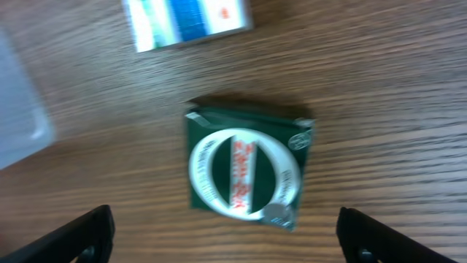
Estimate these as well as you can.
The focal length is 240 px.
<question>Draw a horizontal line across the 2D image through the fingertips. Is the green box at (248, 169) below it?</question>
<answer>no</answer>
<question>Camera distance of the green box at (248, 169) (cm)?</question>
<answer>11.7</answer>
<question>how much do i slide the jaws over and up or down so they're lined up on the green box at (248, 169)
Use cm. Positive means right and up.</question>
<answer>(0.8, 0.5)</answer>
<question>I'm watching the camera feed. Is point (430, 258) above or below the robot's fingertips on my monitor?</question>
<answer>below</answer>
